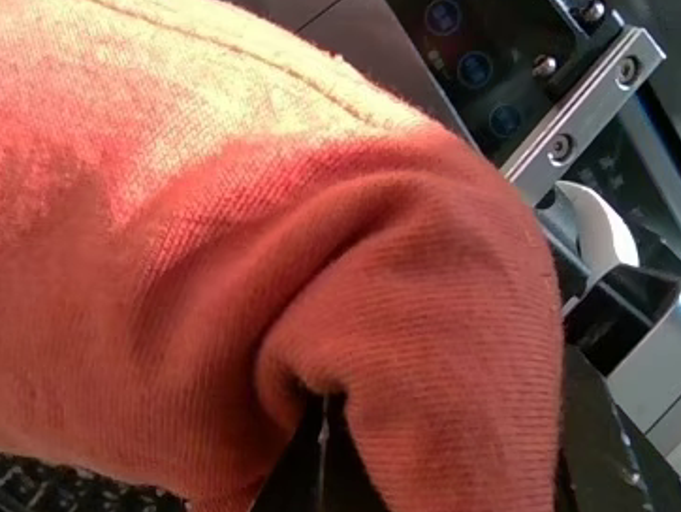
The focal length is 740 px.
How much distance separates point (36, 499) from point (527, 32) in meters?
0.431

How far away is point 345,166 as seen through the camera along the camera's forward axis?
0.094 meters

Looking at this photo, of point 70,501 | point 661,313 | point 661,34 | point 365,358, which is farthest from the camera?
point 70,501

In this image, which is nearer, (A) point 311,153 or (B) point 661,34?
(A) point 311,153

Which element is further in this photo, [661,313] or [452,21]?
[452,21]

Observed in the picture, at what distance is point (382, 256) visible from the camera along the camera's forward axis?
0.083 meters

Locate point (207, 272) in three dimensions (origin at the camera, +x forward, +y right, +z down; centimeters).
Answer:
(9.6, -1.7, 0.2)

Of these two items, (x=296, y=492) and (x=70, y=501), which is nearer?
(x=296, y=492)

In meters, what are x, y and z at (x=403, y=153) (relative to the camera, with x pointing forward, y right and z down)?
(0.093, 0.008, -0.013)

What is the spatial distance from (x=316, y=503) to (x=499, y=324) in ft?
0.089

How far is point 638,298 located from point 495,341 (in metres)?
0.120

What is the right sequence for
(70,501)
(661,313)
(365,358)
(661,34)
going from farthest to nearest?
(70,501) → (661,34) → (661,313) → (365,358)

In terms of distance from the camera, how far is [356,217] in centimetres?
8.8

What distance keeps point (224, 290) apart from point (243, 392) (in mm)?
14

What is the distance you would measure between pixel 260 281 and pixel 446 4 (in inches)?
8.71

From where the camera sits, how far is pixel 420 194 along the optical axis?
0.085 m

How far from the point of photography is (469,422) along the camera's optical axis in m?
0.074

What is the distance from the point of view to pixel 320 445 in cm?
8.5

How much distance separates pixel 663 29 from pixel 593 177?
0.198 feet

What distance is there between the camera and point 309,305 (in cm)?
8.7

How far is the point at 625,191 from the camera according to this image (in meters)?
0.297

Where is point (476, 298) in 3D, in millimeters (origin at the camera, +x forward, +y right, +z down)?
(80, 15, 5)

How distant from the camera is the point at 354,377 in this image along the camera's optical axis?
0.080 metres
